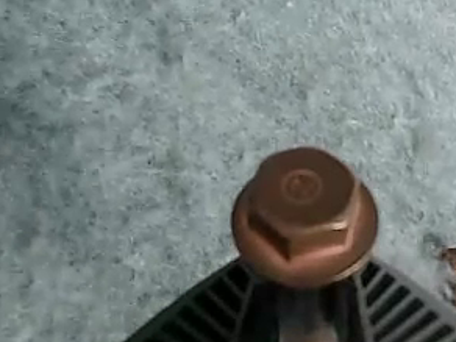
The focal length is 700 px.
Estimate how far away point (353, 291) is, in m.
0.115
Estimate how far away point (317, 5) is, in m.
0.285
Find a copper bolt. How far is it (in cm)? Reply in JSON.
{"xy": [303, 216], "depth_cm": 10.3}
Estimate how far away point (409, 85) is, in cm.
31.1
